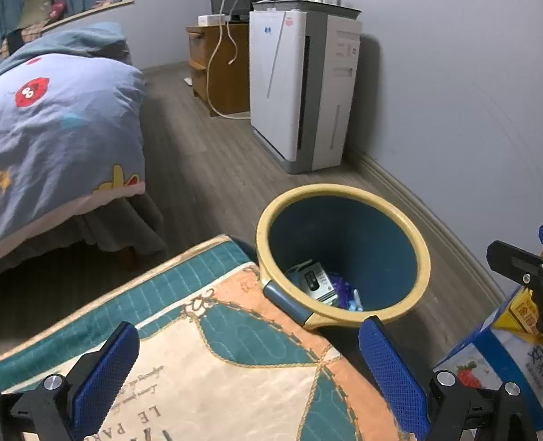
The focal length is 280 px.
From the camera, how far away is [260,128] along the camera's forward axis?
109.0 centimetres

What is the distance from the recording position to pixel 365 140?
95.6 centimetres

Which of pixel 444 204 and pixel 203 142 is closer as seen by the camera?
pixel 444 204

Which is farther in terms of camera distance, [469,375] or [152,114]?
[152,114]

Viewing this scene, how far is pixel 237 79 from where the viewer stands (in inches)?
49.44

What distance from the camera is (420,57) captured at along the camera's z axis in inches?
23.84

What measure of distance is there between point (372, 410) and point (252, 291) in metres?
0.209

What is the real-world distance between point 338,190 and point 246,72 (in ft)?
3.477

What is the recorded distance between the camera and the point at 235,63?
118.7cm

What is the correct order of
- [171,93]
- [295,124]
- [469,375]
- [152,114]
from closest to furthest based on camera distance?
[469,375] → [295,124] → [152,114] → [171,93]

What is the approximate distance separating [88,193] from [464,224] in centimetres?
88.9

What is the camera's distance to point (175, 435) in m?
0.207

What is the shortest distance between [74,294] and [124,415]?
1.602 ft

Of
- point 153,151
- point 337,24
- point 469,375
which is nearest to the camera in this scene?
point 469,375

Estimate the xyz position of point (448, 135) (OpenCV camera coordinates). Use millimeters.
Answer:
(492, -245, 624)

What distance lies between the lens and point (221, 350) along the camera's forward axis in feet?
0.935

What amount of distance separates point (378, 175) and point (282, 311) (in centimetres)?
76.2

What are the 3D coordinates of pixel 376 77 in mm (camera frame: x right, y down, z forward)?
(358, -487, 793)

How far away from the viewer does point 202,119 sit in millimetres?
1345

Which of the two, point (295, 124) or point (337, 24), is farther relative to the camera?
point (295, 124)

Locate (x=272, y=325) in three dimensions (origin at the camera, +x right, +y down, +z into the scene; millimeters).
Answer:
(2, 124, 311)

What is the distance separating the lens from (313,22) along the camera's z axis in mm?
629

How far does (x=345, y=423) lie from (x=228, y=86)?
4.613 feet
